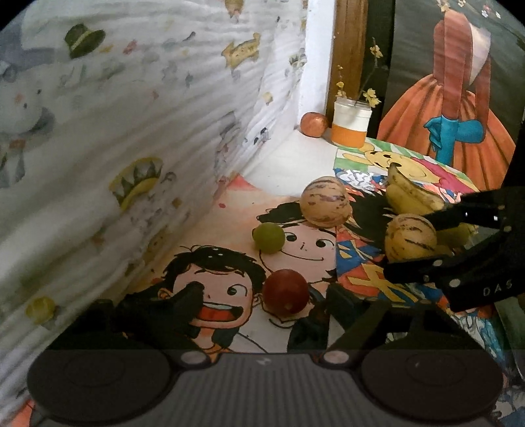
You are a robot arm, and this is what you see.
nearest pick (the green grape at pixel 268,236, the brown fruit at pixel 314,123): The green grape.
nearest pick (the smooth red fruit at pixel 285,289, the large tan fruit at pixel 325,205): The smooth red fruit.
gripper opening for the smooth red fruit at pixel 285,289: 2.9 cm.
